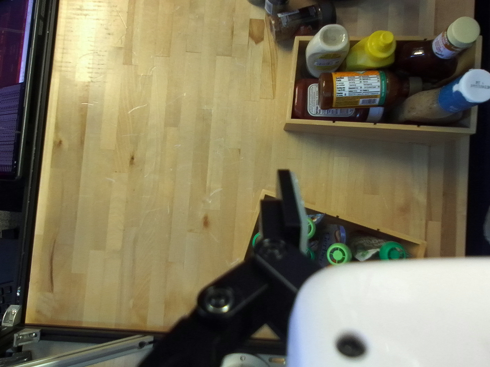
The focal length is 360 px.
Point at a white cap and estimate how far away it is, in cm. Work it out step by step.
Pixel: (463, 31)
Endpoints: (451, 23), (475, 39)
Size in the image = sqrt((475 - 451)**2 + (39 - 23)**2) = 29 px
Physical size ~ 3.4 cm
Distance from the camera = focal length * physical size / size in the image = 360 * 3.4 / 29 = 42.2 cm
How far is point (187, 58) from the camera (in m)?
0.653
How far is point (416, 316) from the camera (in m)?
0.075
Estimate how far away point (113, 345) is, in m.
0.562
